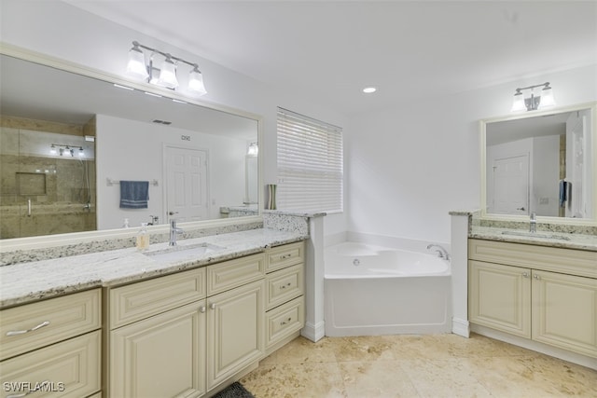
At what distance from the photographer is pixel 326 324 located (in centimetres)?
232

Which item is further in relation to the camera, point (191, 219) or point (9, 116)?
point (191, 219)

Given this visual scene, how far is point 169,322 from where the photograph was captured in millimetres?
1362

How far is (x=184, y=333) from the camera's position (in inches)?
55.9

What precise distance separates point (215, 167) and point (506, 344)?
280cm

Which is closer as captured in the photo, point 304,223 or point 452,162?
point 304,223

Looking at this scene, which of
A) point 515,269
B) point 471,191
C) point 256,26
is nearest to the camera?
point 256,26

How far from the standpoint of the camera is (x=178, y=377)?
4.60 ft

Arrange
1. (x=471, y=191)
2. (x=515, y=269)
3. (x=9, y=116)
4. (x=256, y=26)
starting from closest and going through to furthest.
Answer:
(x=9, y=116) → (x=256, y=26) → (x=515, y=269) → (x=471, y=191)

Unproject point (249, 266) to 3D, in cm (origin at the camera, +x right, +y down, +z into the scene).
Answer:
(-32, 44, 174)

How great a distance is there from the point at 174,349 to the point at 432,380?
1625 millimetres

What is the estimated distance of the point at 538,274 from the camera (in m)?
1.98

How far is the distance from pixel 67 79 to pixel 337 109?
8.91 feet

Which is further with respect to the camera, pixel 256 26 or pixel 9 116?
pixel 256 26

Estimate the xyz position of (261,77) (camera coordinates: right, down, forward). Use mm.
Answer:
(-346, -1139, 2506)

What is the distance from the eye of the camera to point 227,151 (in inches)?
91.8

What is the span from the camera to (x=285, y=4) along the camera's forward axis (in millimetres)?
1541

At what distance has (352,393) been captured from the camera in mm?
1656

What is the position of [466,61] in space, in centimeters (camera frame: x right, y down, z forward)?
(140, -114, 222)

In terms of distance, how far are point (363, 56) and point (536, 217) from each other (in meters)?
2.15

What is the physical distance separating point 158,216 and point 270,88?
1.63 m

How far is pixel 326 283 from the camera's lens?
232 centimetres

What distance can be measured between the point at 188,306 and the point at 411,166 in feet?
9.32
